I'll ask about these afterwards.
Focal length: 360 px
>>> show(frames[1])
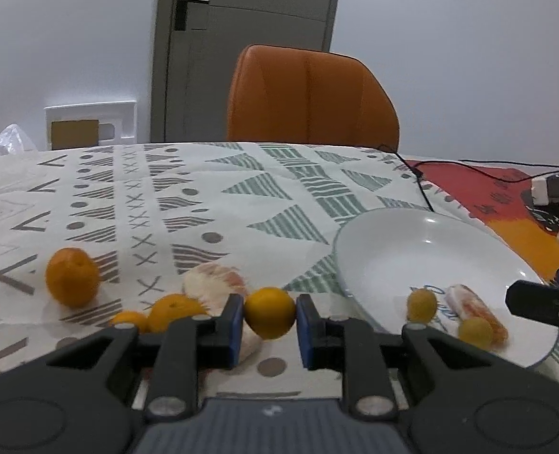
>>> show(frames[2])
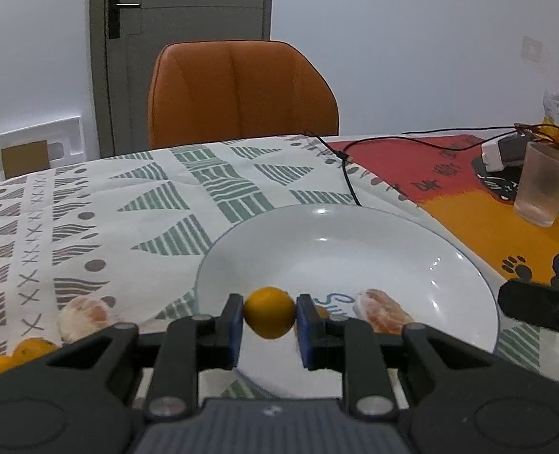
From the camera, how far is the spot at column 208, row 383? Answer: 7.7 in
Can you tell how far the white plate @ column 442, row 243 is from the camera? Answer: 10.8 in
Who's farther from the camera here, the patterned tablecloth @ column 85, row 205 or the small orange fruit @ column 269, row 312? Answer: the patterned tablecloth
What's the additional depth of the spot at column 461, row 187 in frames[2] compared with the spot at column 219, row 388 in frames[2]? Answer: 11.4 in
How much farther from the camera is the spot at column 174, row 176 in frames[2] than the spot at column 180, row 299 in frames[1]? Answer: 8.7 in
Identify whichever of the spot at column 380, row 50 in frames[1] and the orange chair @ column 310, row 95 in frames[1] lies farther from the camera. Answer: the spot at column 380, row 50 in frames[1]
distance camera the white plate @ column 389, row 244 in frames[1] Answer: 12.6 in
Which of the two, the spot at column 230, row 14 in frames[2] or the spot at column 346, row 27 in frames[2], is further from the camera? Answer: the spot at column 230, row 14 in frames[2]
